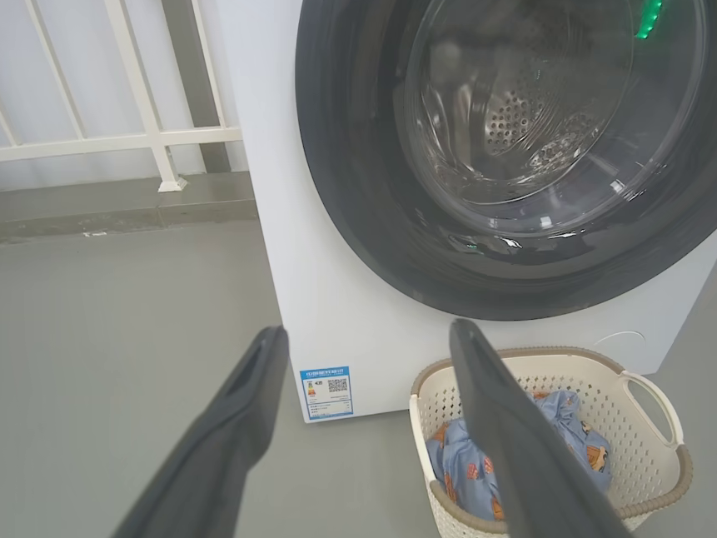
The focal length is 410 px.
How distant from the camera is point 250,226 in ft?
3.63

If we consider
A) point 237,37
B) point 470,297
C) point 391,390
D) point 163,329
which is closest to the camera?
point 237,37

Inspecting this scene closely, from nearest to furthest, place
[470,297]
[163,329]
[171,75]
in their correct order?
[470,297]
[163,329]
[171,75]

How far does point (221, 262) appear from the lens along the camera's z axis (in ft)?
3.21

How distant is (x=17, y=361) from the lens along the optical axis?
75.2 centimetres

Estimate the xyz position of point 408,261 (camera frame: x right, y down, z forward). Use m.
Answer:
(0.050, -0.007, 0.416)

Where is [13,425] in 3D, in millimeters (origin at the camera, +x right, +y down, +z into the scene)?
(-521, 236, 639)

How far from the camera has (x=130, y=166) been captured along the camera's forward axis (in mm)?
1142

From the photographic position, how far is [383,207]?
38.6 centimetres

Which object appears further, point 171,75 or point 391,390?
point 171,75

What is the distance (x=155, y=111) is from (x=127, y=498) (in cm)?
80.7

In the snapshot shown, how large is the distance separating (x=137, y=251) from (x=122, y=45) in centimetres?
46.3

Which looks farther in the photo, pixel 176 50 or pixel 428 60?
pixel 176 50

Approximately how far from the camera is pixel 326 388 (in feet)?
1.80

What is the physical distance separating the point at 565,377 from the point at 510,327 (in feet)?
0.36

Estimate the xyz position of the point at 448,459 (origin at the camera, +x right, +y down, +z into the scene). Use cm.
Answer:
(10.8, 23.0, 50.0)

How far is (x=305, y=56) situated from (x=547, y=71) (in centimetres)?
24.7

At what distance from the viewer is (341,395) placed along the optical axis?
560mm

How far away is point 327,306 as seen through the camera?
47.5 centimetres

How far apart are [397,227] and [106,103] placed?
0.92m

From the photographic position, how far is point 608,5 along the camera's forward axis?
35.5 centimetres

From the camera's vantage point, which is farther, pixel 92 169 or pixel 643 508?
pixel 92 169

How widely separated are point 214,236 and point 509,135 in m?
0.85
